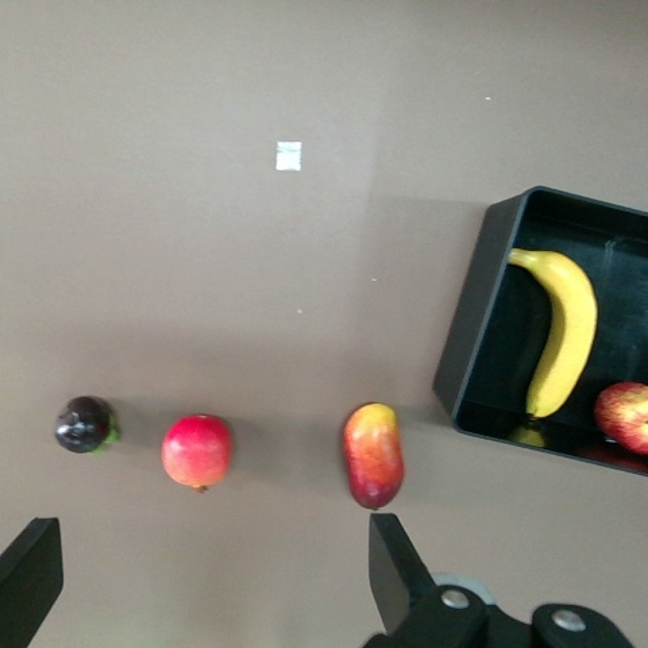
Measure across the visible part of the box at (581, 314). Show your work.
Real span ≈ 24.7 cm
Edges: (551, 451), (607, 204)
Span in the image = √((607 − 551)² + (451 − 204)²) = 253 px
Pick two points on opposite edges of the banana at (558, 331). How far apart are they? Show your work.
Real span ≈ 16.6 cm
Edges: (549, 251), (566, 400)
Span in the image = √((566 − 549)² + (400 − 251)²) = 150 px
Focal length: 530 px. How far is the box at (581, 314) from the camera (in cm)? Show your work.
Depth = focal length × real span / span in the image = 530 × 24.7 / 253 = 51.7 cm
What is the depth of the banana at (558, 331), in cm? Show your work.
Depth = focal length × real span / span in the image = 530 × 16.6 / 150 = 58.7 cm
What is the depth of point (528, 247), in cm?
57.2
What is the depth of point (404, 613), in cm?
11.4
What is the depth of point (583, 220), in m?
0.55
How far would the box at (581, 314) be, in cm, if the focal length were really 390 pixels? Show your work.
Depth = focal length × real span / span in the image = 390 × 24.7 / 253 = 38.1 cm
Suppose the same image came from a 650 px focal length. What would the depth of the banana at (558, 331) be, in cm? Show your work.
Depth = focal length × real span / span in the image = 650 × 16.6 / 150 = 71.9 cm
